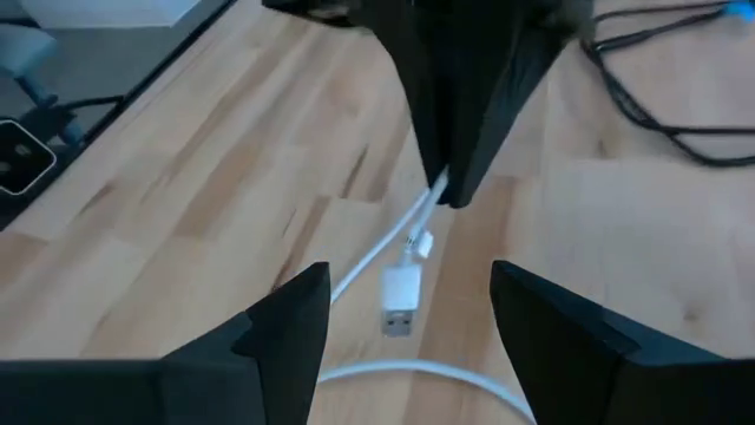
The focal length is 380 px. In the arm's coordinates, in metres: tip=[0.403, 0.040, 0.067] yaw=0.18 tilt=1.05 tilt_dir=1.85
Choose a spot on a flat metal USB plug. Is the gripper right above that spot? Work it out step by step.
Flat metal USB plug: at (399, 318)
Going straight down, the gripper lands at: (431, 366)
Error right in the picture: about -0.010 m
Error up in the picture: about 0.007 m
Picture right, in the arm's axes = (cos(yaw), sin(yaw)) = (cos(0.18), sin(0.18)) = (0.984, 0.179)
Picture up, in the arm's axes = (-sin(yaw), cos(yaw)) = (-0.179, 0.984)
Move = error right * picture right + error up * picture up = -0.010 * (0.984, 0.179) + 0.007 * (-0.179, 0.984) = (-0.011, 0.005) m
Target = tip + move = (0.403, 0.040) + (-0.011, 0.005) = (0.392, 0.045) m
Distance to move = sqrt((-0.011)^2 + 0.005^2) = 0.012 m
Lined up (within 0.02 m)? 0.012 < 0.02, so yes
